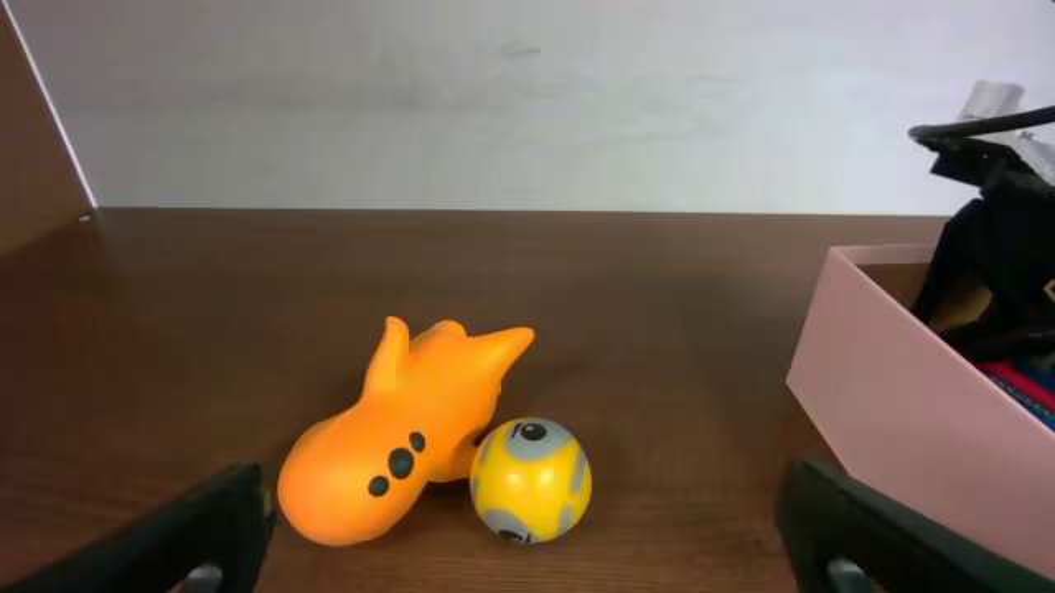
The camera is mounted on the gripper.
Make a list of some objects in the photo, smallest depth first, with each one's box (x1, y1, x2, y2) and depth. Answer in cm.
yellow ball: [470, 418, 592, 544]; 23.4 cm
pink box: [788, 245, 1055, 578]; 24.8 cm
orange toy: [279, 318, 534, 545]; 27.6 cm

